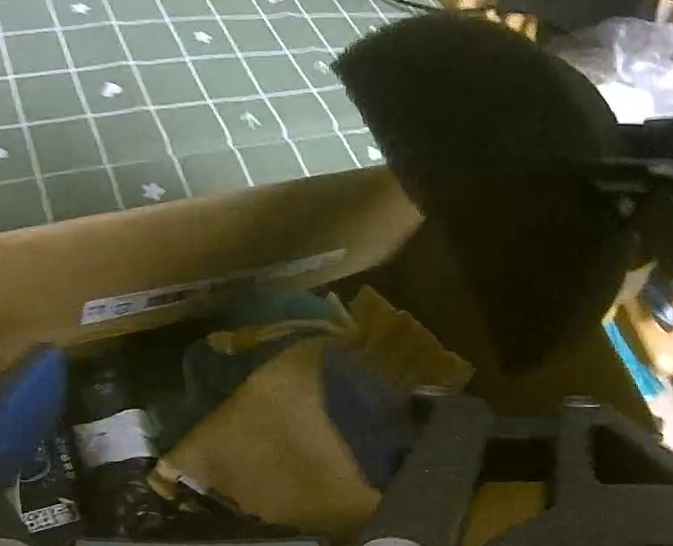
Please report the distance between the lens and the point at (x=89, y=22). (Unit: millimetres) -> About 485mm
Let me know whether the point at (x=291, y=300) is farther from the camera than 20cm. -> Yes
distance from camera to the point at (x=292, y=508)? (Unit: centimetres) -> About 25.6cm
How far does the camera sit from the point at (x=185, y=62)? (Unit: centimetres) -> About 50.4cm
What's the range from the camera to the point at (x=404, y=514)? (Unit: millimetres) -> About 72mm
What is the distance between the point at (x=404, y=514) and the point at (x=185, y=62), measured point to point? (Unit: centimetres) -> About 49.1cm
